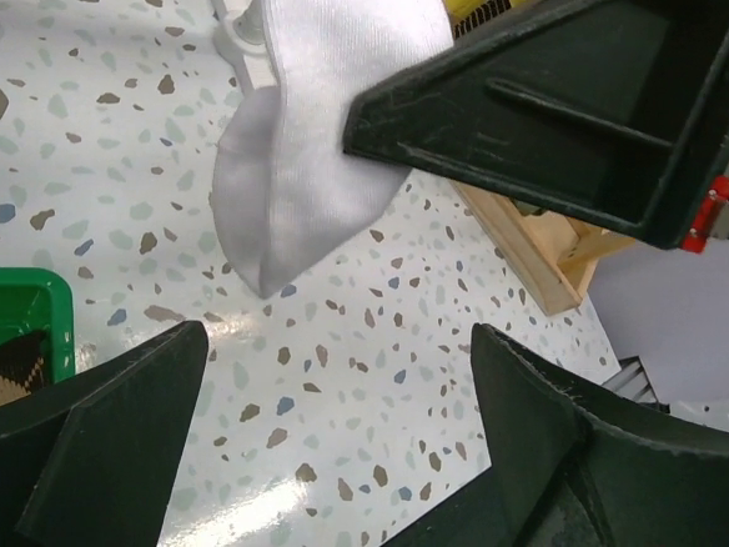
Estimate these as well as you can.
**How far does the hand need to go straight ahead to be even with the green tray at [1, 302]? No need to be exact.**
9 cm

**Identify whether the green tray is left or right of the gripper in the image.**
Left

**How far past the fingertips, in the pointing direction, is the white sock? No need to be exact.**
3 cm

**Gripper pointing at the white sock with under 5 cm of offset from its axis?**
No

